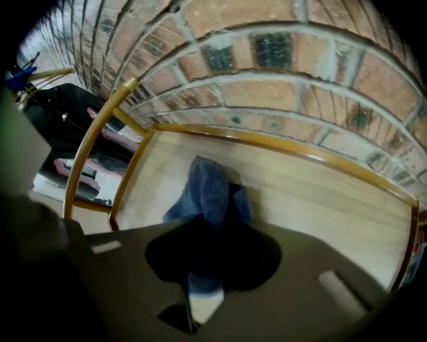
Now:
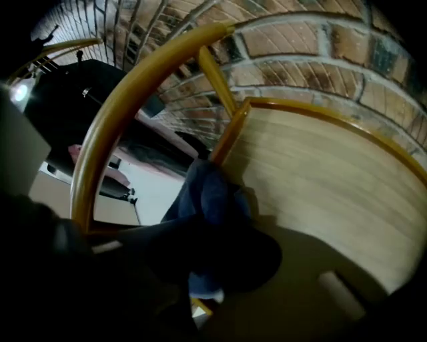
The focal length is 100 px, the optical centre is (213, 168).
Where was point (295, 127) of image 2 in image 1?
[166, 142]
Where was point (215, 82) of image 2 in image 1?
[127, 123]
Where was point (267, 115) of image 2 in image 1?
[159, 136]
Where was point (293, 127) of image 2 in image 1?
[166, 142]
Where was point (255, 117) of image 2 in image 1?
[154, 138]
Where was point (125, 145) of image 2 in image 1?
[95, 158]
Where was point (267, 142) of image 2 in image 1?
[153, 153]
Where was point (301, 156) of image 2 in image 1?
[162, 159]
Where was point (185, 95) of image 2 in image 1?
[137, 115]
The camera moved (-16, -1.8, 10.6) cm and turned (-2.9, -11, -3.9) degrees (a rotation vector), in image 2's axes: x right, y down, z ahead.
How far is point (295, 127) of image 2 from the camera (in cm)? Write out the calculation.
Match in image 1: (166, 142)
Lens distortion: too large to triangulate
Estimated depth ≈ 10.3 cm
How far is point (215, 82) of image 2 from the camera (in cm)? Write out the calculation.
Match in image 1: (127, 123)
Lens distortion: too large to triangulate
Estimated depth ≈ 10.4 cm
